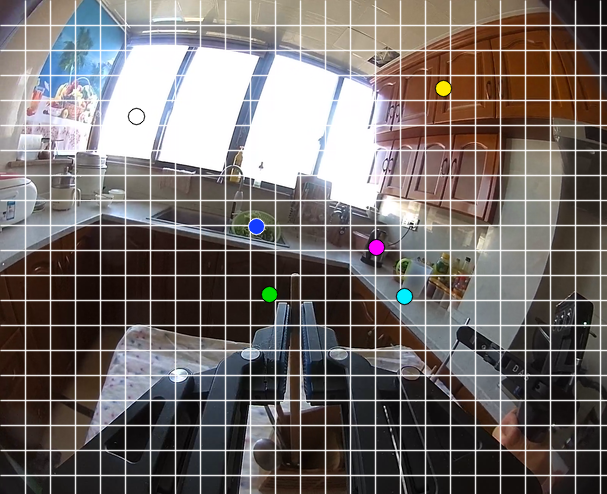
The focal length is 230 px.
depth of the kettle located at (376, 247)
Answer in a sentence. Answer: That's 137 cm.
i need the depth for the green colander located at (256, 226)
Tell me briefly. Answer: 141 cm.
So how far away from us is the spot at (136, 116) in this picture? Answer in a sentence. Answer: It's about 140 cm away.
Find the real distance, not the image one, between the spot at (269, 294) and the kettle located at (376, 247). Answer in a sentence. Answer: I get 70 cm.
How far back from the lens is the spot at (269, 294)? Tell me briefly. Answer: Approximately 128 cm.
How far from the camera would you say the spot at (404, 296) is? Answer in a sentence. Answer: That's 100 cm.
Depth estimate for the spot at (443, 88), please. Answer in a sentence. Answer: The spot at (443, 88) sits about 84 cm away.
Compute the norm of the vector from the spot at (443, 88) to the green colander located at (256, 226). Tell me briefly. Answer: approx 138 cm
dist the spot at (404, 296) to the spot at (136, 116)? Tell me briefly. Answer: Best guess: 229 cm.
